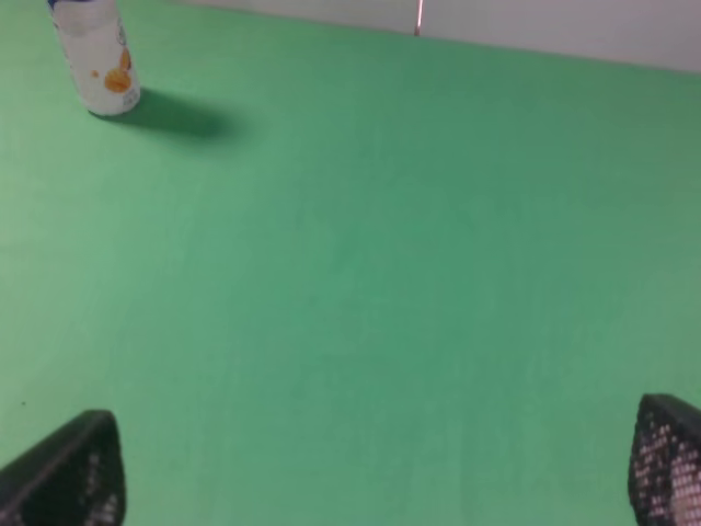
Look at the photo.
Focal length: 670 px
In this image, the depth of pixel [648, 282] is roughly 465 mm.
Measured in 3D, the distance from pixel [616, 214] to pixel [87, 208] is 395 mm.
From pixel [648, 282] to pixel [506, 223] it is 105 mm.
Taking depth into account, pixel [604, 201] and pixel [518, 275] are 107 mm apart.
From the lens, pixel [616, 214] is about 506 mm away.
